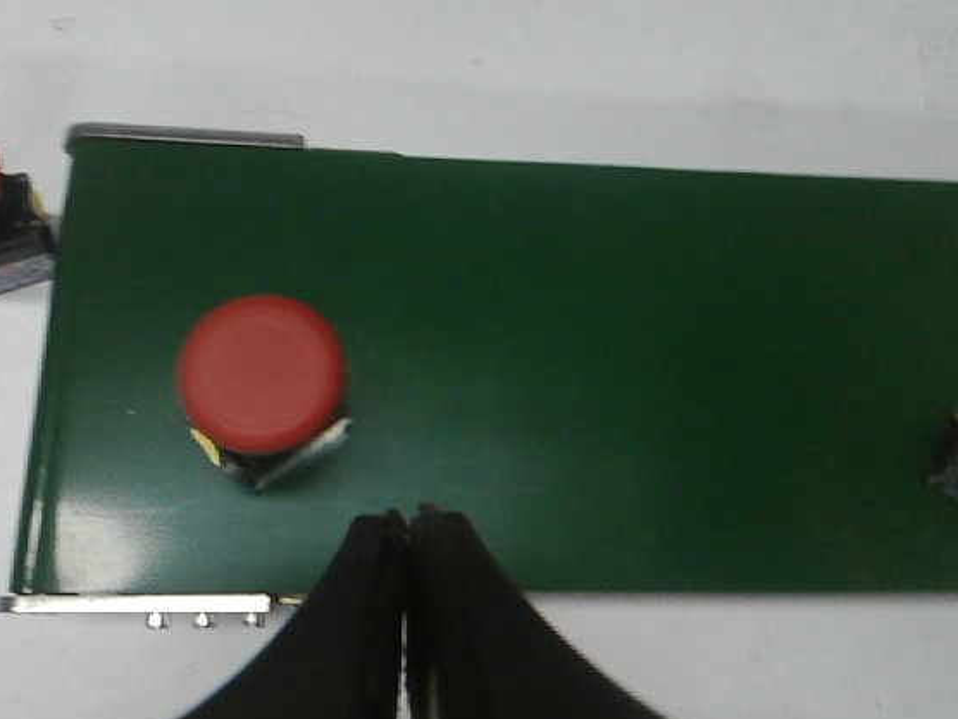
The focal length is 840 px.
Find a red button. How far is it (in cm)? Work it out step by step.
Pixel: (262, 362)
Edge pixels: (180, 375), (343, 375)
Span in pixels = 343 - 180 = 163 px
True span ≈ 4.3 cm
Depth = focal length * true span / span in pixels = 840 * 4.3 / 163 = 22.2 cm
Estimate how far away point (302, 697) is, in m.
0.072
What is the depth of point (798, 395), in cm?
28.3
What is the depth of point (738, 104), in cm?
38.7
